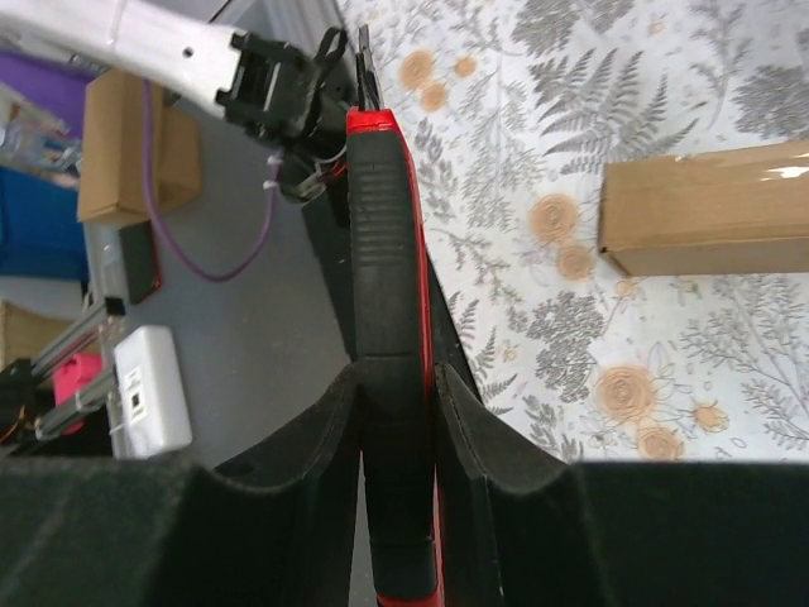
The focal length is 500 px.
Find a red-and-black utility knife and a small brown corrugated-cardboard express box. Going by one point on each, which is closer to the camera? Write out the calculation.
Red-and-black utility knife: pixel (388, 253), depth ≈ 12.0 cm
Small brown corrugated-cardboard express box: pixel (721, 211), depth ≈ 25.7 cm
Depths: 12.0 < 25.7
Answer: red-and-black utility knife
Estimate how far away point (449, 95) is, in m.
0.467
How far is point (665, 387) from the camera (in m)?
0.348
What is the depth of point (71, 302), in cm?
215.7
